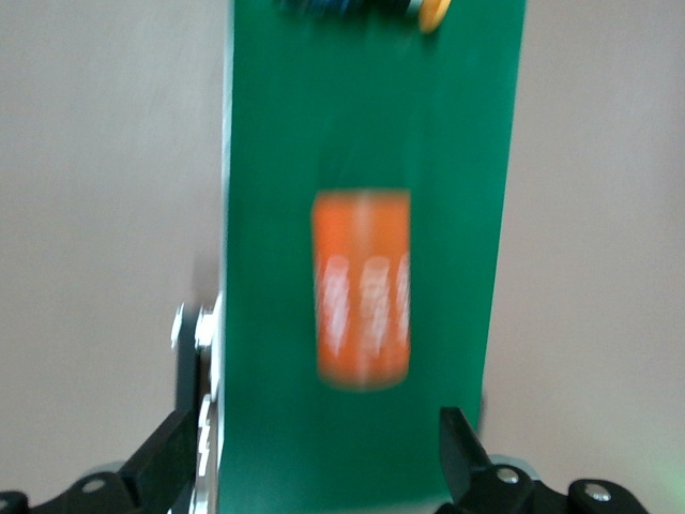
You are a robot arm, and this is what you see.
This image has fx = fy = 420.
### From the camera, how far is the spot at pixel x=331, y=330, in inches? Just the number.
8.3

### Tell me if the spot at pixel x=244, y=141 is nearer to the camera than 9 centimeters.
No

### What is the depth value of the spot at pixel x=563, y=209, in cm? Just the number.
32.0

